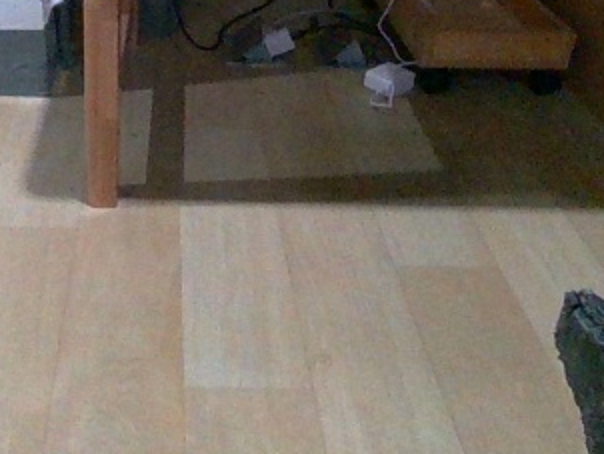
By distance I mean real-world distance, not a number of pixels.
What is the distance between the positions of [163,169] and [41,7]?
0.319 meters

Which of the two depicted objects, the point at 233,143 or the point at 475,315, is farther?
the point at 233,143

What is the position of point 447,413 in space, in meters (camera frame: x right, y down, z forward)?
(0.129, 0.168, 0.783)

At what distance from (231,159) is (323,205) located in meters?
0.149

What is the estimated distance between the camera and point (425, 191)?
1079 mm

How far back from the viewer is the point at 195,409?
742mm

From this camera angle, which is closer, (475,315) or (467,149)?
(475,315)

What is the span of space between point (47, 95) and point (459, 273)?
2.121ft

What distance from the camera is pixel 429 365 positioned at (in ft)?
2.722

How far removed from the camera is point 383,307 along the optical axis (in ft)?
2.913

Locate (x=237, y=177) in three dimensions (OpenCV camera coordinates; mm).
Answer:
(-86, -66, 1050)

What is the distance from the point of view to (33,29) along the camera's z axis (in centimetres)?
112.0

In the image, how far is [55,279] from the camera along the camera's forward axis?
2.798ft

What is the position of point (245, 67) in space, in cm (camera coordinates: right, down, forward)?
(-9.4, -26.4, 130.5)

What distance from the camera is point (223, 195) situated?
1014 millimetres

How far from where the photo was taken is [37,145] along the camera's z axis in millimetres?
1053

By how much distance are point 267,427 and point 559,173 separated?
0.615 metres

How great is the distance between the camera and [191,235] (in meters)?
0.944

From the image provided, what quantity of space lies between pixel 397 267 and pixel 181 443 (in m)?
0.349

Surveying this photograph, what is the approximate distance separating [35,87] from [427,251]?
0.627m
